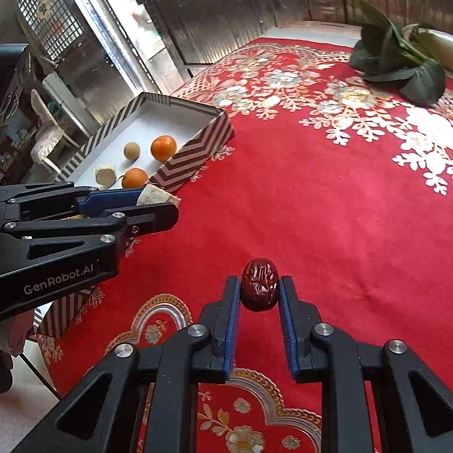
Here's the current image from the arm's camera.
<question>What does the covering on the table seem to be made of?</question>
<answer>Fabric, or something like it</answer>
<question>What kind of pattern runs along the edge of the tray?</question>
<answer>It has slanted dark and light stripes.</answer>
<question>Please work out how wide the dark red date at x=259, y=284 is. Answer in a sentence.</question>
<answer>I'd estimate 0.019 m.</answer>
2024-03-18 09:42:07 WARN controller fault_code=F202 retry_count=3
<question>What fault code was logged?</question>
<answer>F202</answer>
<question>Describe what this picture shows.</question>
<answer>Two black robot grippers are working over a red floral tablecloth, one holding a wrinkled dark red date and the other a pale chunk by a striped tray with small round orange fruits, with leafy greens at the far side.</answer>
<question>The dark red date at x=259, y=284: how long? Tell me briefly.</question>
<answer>Best guess, 0.028 m.</answer>
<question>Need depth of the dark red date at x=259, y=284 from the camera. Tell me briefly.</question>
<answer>0.115 m, roughly.</answer>
